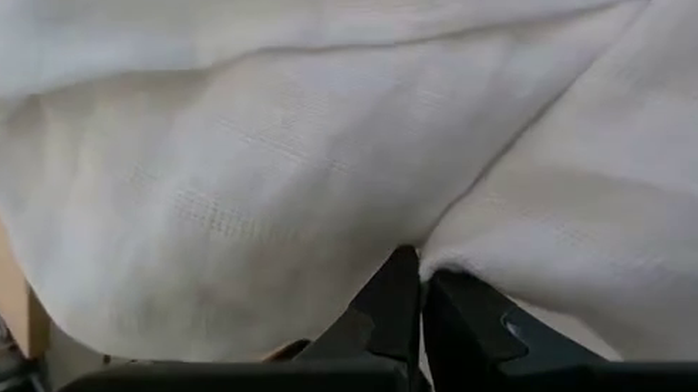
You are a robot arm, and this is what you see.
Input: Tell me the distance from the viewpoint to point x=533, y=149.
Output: Roughly 9.5 cm from the viewpoint.
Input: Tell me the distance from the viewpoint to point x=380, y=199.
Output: Roughly 10.4 cm from the viewpoint.
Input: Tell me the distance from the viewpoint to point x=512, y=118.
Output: Roughly 9.4 cm from the viewpoint.
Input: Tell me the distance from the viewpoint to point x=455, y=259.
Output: Roughly 9.5 cm from the viewpoint.
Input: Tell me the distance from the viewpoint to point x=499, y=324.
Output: Roughly 6.7 cm from the viewpoint.
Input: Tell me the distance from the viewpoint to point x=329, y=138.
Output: Roughly 9.7 cm from the viewpoint.
